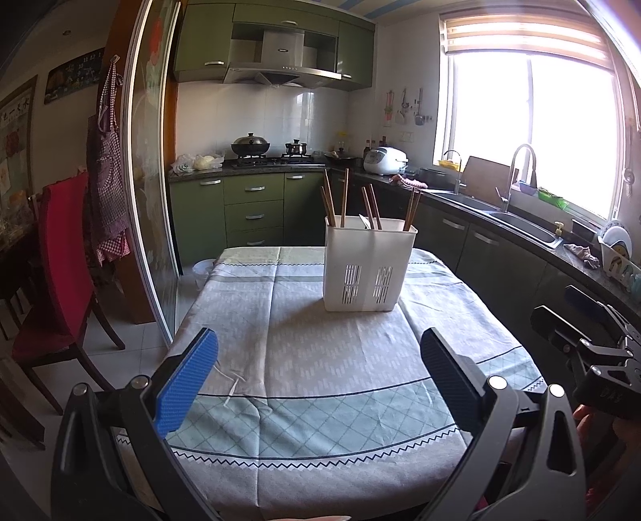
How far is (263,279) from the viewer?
51.0 centimetres

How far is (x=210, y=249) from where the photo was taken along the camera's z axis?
5.861 feet

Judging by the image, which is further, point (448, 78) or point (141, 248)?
point (448, 78)

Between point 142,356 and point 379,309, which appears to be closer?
point 379,309

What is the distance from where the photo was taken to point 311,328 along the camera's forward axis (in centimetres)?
38.6

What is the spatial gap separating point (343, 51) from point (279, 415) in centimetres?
245.7

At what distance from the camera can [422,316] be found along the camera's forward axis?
421 mm

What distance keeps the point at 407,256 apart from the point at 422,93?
1865 millimetres

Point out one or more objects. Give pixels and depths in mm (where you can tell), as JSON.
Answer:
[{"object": "chopsticks", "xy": [345, 197]}, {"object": "desk", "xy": [305, 404], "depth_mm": 262}, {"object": "white slotted holder", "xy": [369, 268], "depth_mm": 386}]

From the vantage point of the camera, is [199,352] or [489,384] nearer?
[489,384]

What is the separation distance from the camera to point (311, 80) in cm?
170.8

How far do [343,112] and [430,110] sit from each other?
1.055m

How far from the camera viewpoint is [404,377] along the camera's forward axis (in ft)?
0.985

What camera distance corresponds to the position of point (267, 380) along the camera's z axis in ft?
0.950

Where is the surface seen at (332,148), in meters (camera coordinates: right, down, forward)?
(0.144, -1.198, 2.389)

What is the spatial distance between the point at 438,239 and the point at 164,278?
4.746 feet

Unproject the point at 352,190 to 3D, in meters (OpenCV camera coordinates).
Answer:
(0.242, -0.509, 1.685)

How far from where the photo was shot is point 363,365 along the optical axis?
12.72 inches
